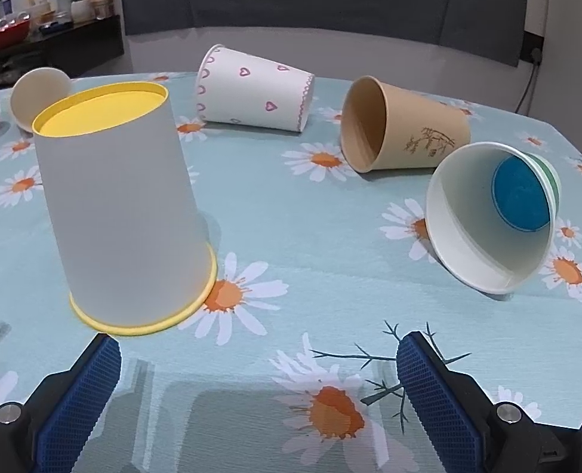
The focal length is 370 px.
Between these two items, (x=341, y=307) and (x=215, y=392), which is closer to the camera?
(x=215, y=392)

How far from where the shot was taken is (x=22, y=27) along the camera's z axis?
2.323 feet

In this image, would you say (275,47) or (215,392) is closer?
(215,392)

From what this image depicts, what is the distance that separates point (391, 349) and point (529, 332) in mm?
80

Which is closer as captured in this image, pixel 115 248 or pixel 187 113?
pixel 115 248

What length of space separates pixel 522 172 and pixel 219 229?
20.0cm

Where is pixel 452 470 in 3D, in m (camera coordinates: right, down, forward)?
(0.040, 0.055, 0.069)

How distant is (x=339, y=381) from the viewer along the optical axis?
136 mm

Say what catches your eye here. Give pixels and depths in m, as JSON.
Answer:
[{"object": "brown paper cup", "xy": [405, 126], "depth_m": 0.224}]

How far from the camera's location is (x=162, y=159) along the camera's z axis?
0.396ft

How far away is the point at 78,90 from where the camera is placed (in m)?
0.433

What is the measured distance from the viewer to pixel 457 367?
14.1cm

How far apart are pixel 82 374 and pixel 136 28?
113.0cm

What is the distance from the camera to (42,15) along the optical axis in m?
0.807

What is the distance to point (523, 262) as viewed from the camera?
0.590 feet

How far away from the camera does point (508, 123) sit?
0.403 meters

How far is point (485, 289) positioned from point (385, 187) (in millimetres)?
105

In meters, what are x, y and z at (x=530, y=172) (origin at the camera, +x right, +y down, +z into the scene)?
(0.160, -0.042, 0.203)
